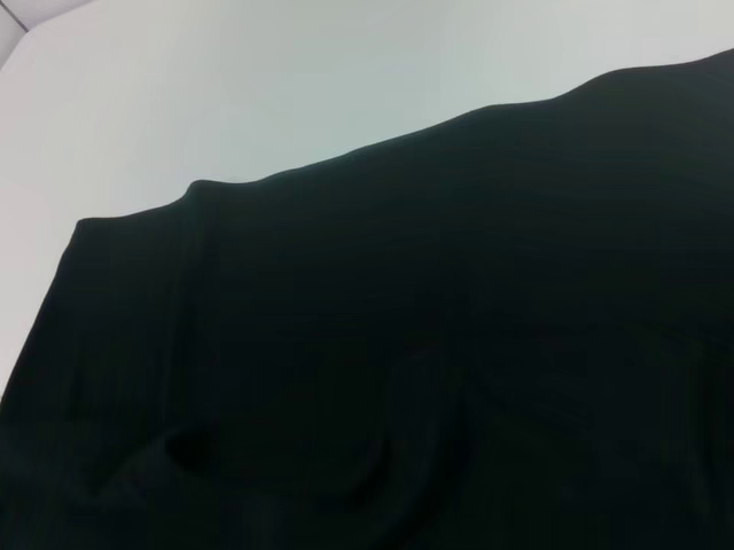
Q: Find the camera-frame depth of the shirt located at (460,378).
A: The shirt located at (460,378) sits about 34.2 cm away.
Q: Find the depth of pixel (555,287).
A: Pixel (555,287) sits about 34.8 cm away.
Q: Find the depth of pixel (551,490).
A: Pixel (551,490) sits about 29.3 cm away.
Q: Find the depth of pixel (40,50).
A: Pixel (40,50) sits about 87.3 cm away.
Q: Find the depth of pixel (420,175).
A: Pixel (420,175) sits about 43.7 cm away.
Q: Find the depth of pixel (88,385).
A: Pixel (88,385) sits about 46.3 cm away.
